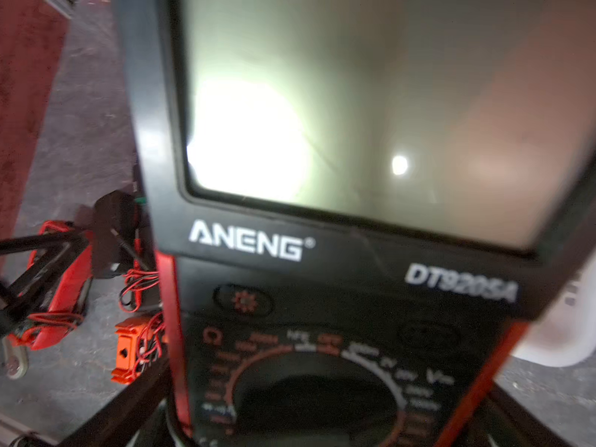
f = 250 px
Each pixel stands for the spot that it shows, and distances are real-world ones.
| distance the spot at (26, 35) to the spot at (240, 26) | 75 cm |
| the spot at (100, 117) or the spot at (240, 26) farther away | The spot at (100, 117) |
| the spot at (272, 31) z-depth | 4 cm |
| the spot at (42, 207) observed depth | 48 cm |
| the spot at (26, 35) camera depth | 50 cm |
| the spot at (12, 357) distance from viewpoint | 45 cm |
| the spot at (80, 142) depth from viewpoint | 47 cm |
| straight-line distance the spot at (12, 357) to the spot at (272, 31) | 67 cm |
